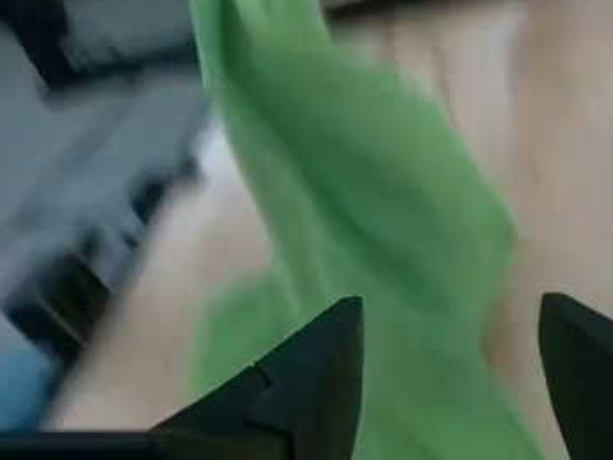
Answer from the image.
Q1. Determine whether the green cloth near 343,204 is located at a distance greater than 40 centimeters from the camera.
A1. no

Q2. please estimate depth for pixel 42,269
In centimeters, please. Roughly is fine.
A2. 34

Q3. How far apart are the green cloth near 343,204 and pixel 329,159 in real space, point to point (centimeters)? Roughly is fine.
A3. 2

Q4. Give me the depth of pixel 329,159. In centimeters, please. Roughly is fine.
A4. 21

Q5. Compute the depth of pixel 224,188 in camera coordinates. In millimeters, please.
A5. 446

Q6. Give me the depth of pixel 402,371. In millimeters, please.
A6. 233

